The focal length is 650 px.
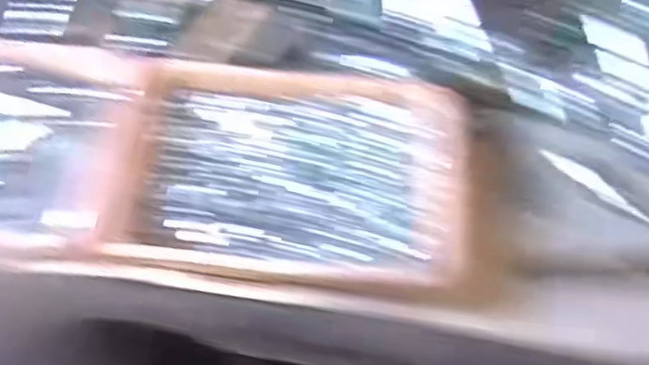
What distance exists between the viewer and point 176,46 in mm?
430

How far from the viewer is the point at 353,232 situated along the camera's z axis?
391 millimetres

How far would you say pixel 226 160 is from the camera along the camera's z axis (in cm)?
40.7

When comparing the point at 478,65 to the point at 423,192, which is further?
the point at 478,65

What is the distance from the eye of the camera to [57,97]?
1.385 ft

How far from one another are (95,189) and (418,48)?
23.4cm

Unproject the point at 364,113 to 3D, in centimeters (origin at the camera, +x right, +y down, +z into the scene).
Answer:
(2.6, -4.6, 43.0)

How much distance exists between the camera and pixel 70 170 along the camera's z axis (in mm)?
408

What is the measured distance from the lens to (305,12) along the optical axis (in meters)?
0.46

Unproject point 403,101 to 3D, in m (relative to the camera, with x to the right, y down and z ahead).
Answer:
(0.052, -0.053, 0.431)

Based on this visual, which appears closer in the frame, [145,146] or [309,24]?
[145,146]

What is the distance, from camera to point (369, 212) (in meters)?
0.40

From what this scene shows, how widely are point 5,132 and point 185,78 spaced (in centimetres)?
12.5

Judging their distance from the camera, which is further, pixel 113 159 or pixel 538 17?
pixel 538 17

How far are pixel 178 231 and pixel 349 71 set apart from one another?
162mm

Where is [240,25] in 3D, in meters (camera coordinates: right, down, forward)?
(-0.059, -0.109, 0.447)

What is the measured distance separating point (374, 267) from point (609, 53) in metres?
0.22

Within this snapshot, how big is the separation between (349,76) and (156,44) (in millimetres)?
131

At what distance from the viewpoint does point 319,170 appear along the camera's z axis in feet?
1.35

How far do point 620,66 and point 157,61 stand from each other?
310 millimetres

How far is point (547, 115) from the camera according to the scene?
1.472 ft
